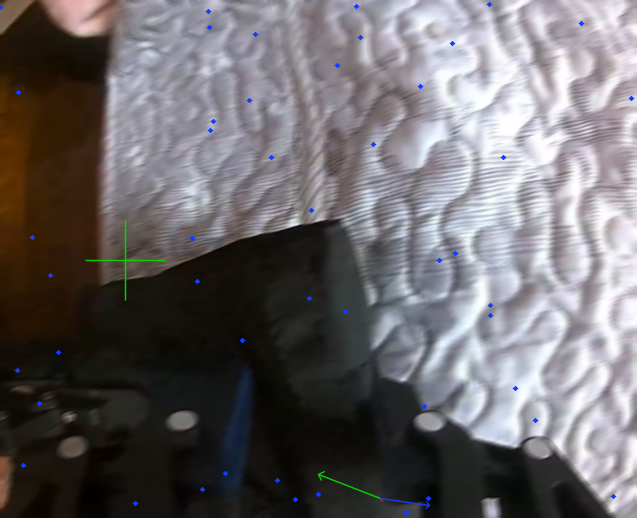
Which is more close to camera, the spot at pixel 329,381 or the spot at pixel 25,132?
the spot at pixel 329,381
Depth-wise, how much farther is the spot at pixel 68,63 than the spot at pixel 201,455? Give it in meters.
approx. 0.634 m
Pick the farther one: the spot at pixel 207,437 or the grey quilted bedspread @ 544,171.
the grey quilted bedspread @ 544,171
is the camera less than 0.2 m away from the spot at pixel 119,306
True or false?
true
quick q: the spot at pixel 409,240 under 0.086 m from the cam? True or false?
false
